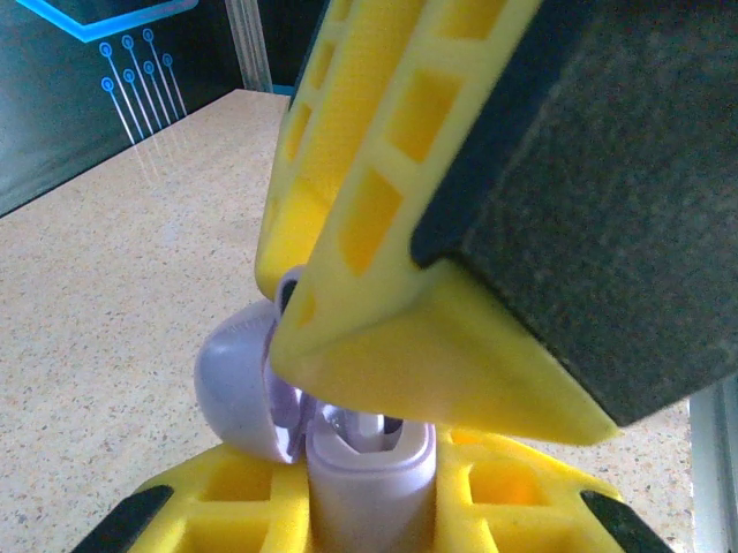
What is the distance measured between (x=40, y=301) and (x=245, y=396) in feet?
1.477

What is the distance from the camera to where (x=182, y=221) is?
496mm

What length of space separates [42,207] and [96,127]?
0.140 m

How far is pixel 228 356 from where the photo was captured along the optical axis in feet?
0.216

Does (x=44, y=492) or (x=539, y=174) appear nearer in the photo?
(x=539, y=174)

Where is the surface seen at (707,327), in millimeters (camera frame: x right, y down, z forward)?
(32, 5, 42)

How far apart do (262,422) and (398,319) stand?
34 millimetres

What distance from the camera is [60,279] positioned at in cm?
43.3

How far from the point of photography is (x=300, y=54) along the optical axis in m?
0.782

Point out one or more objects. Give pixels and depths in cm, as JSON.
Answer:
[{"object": "lid", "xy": [228, 380], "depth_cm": 6.4}, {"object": "lavender charging case", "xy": [371, 472], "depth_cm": 5.9}]

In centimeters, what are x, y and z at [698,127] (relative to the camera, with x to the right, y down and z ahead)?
(2.2, -1.0, 3.0)

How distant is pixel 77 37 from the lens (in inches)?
21.81

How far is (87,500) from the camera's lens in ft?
0.894

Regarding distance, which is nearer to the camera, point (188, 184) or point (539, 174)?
point (539, 174)

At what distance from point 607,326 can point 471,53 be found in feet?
0.082

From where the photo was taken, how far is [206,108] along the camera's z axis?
748 millimetres

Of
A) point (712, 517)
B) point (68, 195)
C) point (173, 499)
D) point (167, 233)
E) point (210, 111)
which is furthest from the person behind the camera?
point (210, 111)

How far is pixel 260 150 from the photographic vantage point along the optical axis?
618 mm
